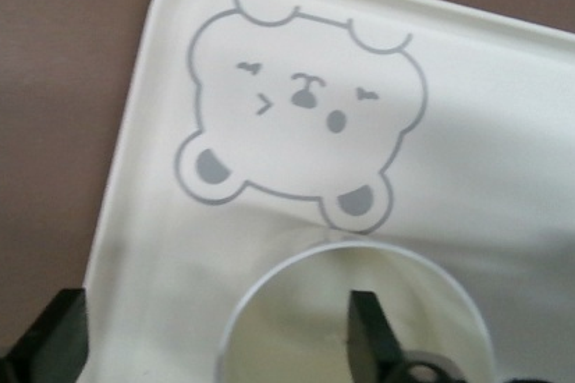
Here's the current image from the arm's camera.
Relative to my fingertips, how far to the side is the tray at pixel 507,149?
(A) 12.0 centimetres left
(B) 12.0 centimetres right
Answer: (B)
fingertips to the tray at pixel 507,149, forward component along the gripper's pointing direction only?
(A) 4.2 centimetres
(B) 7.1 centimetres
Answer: (B)
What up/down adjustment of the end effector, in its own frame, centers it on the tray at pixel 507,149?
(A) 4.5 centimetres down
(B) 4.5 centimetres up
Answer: (B)
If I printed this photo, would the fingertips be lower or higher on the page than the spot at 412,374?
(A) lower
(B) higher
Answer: (B)
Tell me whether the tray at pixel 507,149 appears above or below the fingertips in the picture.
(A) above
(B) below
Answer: (A)
